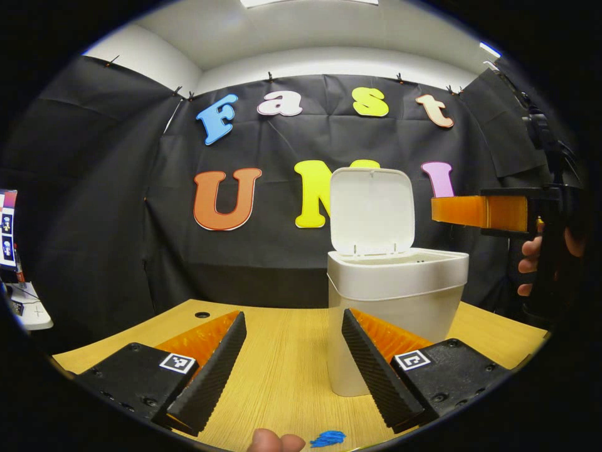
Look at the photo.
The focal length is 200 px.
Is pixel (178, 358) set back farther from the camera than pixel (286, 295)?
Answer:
no
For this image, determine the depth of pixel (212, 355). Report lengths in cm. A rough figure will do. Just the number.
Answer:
8
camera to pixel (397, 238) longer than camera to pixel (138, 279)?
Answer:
no
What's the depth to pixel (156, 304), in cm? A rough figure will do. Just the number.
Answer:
65
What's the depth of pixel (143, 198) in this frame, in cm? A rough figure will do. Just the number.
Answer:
65
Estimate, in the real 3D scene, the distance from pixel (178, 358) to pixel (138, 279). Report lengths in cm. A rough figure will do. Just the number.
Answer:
82
